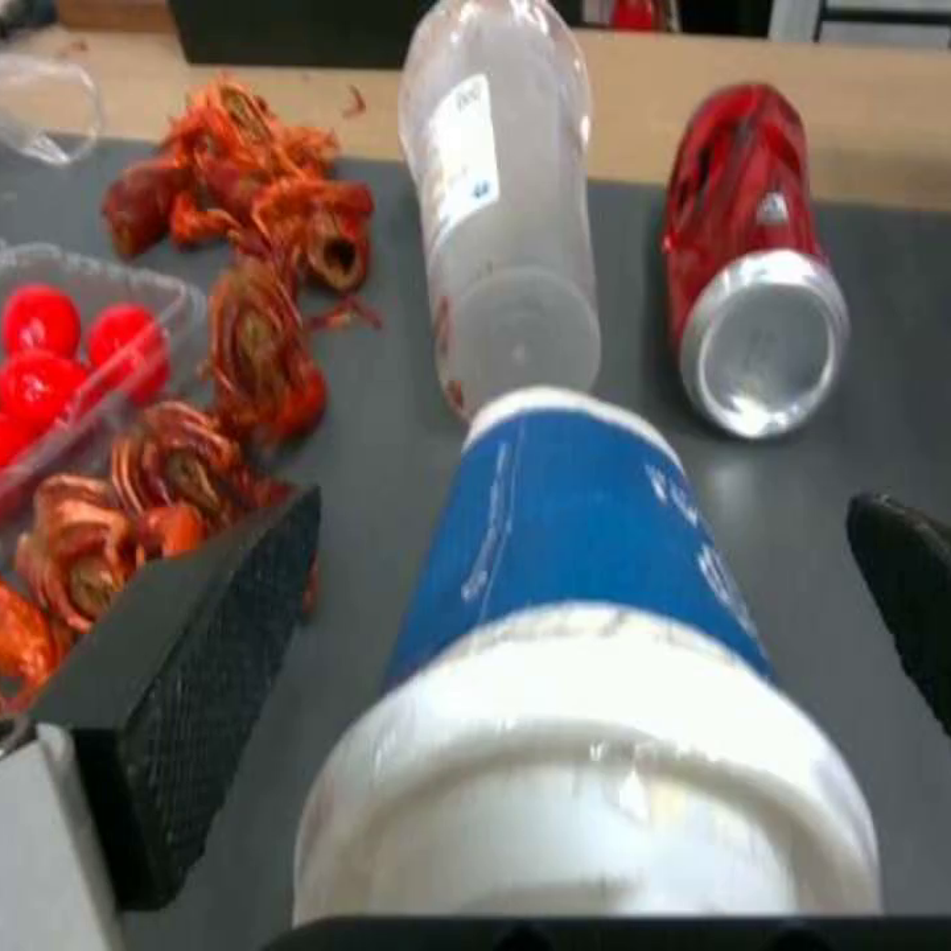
Prompt: For my lab report, what is the width of the can @ (x=760, y=325)?
Response: 5.7 cm

Prompt: What depth does the camera see the can @ (x=760, y=325) at?
Response: 22.6 cm

Prompt: The can @ (x=760, y=325) — real length?
Response: 13.5 cm

